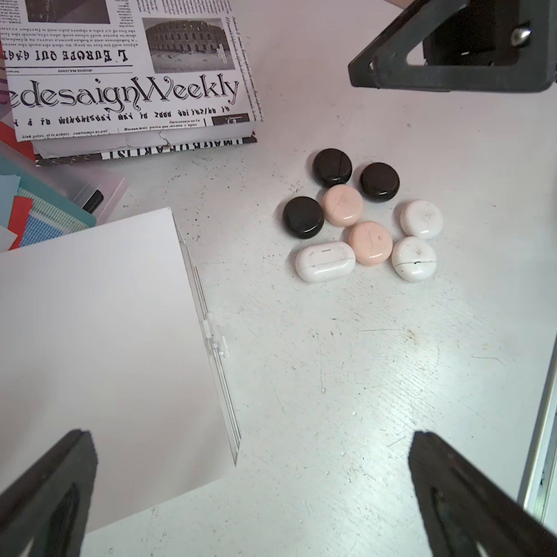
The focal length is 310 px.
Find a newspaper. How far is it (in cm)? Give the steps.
Position in the image: (115, 66)
Edge pixels: (6, 70), (245, 52)
Apparent size = sqrt((245 - 6)^2 + (70 - 52)^2) = 240 px
Real size ≈ 25.1 cm
Depth = focal length * real size / apparent size = 310 * 25.1 / 240 = 32.4 cm
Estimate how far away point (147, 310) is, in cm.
18.6
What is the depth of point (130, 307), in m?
0.187
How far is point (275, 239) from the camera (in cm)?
36.6
